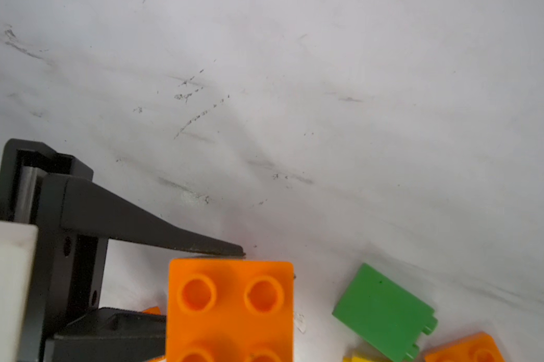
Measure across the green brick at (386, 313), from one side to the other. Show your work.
Real size ~ 3.1 cm
Edge pixels: (368, 341), (403, 289)
Apparent size = sqrt((403 - 368)**2 + (341 - 289)**2) = 63 px
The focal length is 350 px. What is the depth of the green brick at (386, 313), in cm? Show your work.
Depth = focal length * real size / apparent size = 350 * 3.1 / 63 = 17.2 cm
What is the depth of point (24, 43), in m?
0.32
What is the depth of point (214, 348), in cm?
8.2
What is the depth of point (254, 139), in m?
0.23
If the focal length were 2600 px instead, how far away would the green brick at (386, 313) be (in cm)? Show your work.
Depth = focal length * real size / apparent size = 2600 * 3.1 / 63 = 127.9 cm
